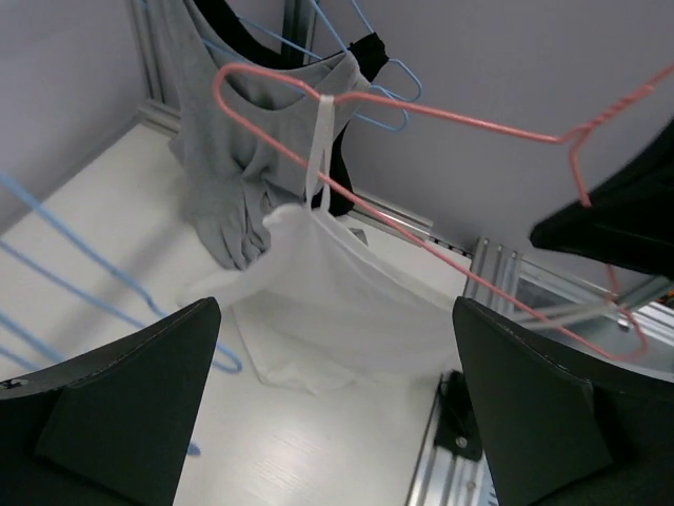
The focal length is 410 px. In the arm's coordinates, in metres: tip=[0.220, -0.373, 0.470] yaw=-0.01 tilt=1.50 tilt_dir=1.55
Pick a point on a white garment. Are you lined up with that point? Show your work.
White garment: at (340, 285)
Going straight down, the gripper lands at: (271, 479)
Error right in the image ≈ 0.041 m
Error up in the image ≈ 0.140 m
Image right, in the arm's axes = (cos(yaw), sin(yaw)) = (cos(-0.01), sin(-0.01)) = (1.000, -0.010)
Image up, in the arm's axes = (-sin(yaw), cos(yaw)) = (0.010, 1.000)
Move = error right * image right + error up * image up = 0.041 * (1.000, -0.010) + 0.140 * (0.010, 1.000) = (0.042, 0.140) m
Goal = tip + move = (0.220, -0.373) + (0.042, 0.140) = (0.262, -0.233) m
Distance to move = sqrt(0.042^2 + 0.140^2) = 0.146 m
Lined up (within 0.02 m)? 0.146 >= 0.02, so no
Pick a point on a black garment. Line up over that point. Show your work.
Black garment: at (369, 50)
Going straight down, the gripper lands at: (271, 479)
Error right in the image ≈ 0.056 m
Error up in the image ≈ 0.403 m
Image right, in the arm's axes = (cos(yaw), sin(yaw)) = (cos(-0.01), sin(-0.01)) = (1.000, -0.010)
Image up, in the arm's axes = (-sin(yaw), cos(yaw)) = (0.010, 1.000)
Move = error right * image right + error up * image up = 0.056 * (1.000, -0.010) + 0.403 * (0.010, 1.000) = (0.060, 0.402) m
Goal = tip + move = (0.220, -0.373) + (0.060, 0.402) = (0.280, 0.029) m
Distance to move = sqrt(0.060^2 + 0.402^2) = 0.406 m
Lined up to begin with (within 0.02 m)? 0.406 >= 0.02, so no
